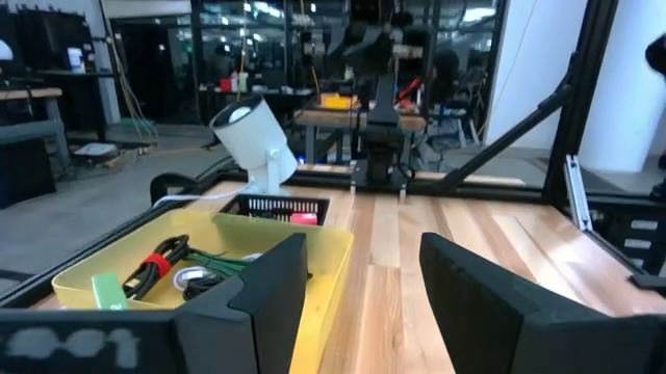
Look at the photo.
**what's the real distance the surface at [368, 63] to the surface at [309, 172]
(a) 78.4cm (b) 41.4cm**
b

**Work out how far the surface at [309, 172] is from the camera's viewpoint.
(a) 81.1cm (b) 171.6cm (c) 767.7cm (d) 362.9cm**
a

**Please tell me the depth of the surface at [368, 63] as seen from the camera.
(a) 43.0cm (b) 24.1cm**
a

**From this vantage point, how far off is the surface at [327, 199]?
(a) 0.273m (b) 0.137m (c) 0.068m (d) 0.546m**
d

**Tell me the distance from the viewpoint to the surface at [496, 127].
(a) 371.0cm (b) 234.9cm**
a

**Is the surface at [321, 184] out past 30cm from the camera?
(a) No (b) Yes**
b

